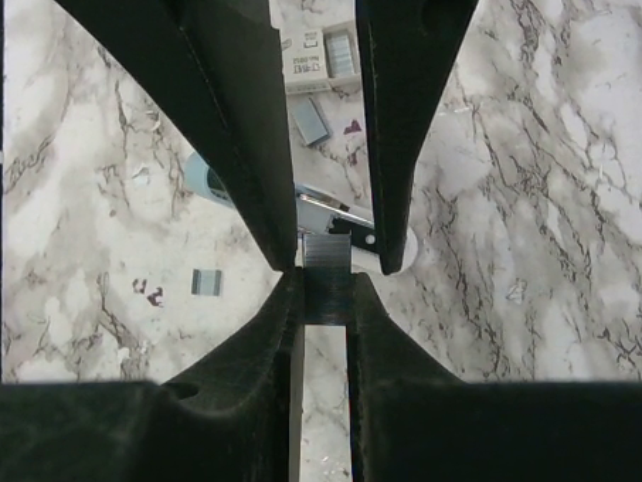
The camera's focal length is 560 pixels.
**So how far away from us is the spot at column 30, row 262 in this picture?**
32 cm.

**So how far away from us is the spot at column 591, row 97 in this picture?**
26 cm.

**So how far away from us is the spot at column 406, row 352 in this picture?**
9 cm.

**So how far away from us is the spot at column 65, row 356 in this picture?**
31 cm.

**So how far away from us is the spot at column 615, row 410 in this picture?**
3 cm.

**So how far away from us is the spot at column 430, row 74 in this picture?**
9 cm.

